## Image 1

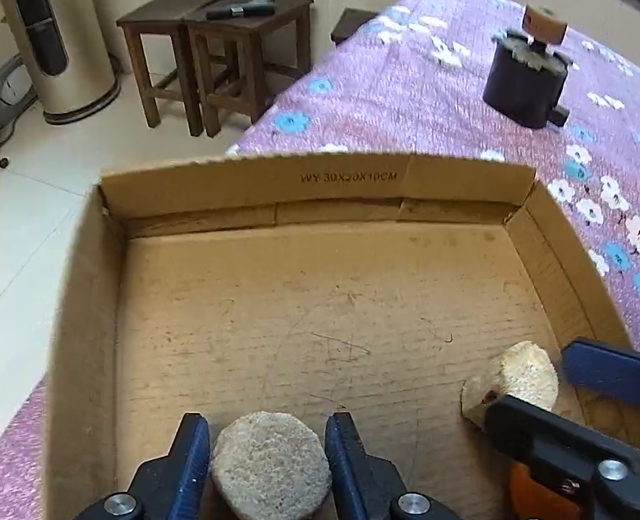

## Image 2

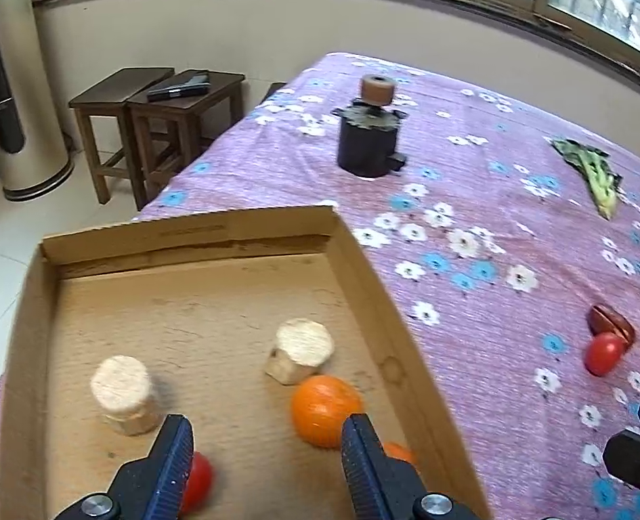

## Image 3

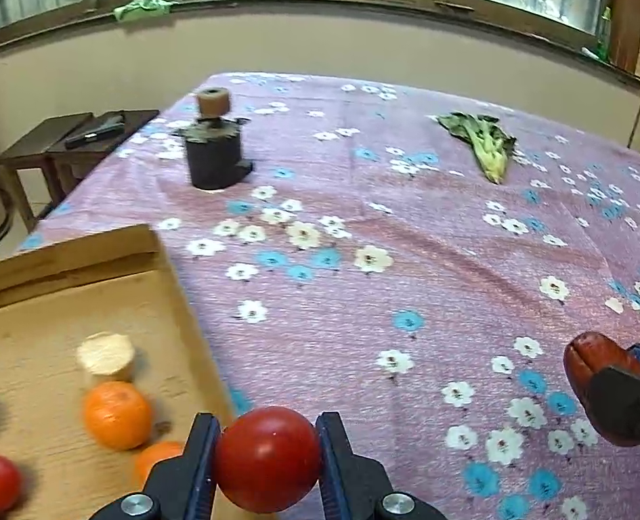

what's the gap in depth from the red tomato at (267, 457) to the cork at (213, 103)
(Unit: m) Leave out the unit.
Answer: 0.271
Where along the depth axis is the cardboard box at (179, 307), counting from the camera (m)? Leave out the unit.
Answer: 0.243
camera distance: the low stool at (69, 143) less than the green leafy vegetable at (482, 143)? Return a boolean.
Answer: False
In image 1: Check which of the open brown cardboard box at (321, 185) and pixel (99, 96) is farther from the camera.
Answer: pixel (99, 96)
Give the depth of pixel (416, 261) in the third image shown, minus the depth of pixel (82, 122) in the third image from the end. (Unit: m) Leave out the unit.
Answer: -1.198
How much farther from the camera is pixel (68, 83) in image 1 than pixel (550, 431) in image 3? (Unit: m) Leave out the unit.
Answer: 1.183
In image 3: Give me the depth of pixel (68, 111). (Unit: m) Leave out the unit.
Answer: 1.411
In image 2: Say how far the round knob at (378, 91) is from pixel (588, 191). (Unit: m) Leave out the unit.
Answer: 0.316
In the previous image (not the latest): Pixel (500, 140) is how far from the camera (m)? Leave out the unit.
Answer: 0.515
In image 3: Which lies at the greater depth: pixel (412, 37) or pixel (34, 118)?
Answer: pixel (34, 118)
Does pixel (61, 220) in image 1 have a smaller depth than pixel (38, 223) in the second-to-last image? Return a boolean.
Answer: True
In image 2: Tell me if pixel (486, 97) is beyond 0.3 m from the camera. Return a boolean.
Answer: True
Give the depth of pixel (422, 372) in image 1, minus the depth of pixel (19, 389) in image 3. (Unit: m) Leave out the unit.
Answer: -0.044
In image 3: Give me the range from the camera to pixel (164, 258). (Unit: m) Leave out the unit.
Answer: 0.263
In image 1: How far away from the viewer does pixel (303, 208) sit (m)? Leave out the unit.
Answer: 0.178
